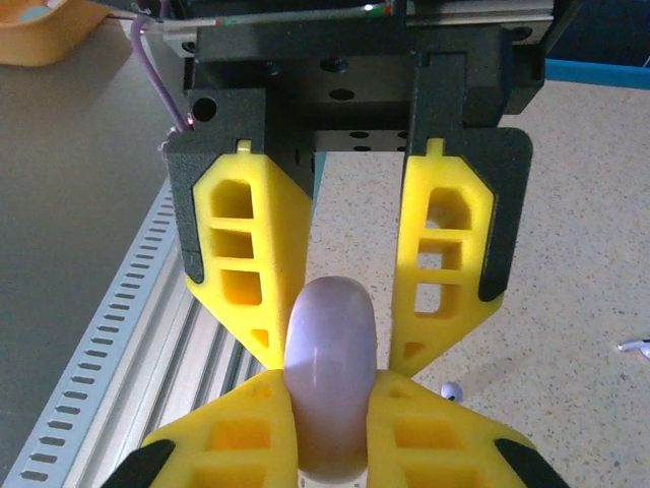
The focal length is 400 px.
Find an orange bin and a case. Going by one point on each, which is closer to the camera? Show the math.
Orange bin: pixel (41, 25), depth ≈ 52.9 cm
Case: pixel (326, 381), depth ≈ 7.8 cm
Depths: 7.8 < 52.9
Answer: case
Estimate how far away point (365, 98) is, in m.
0.107
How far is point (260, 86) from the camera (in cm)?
10.1
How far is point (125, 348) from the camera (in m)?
0.329
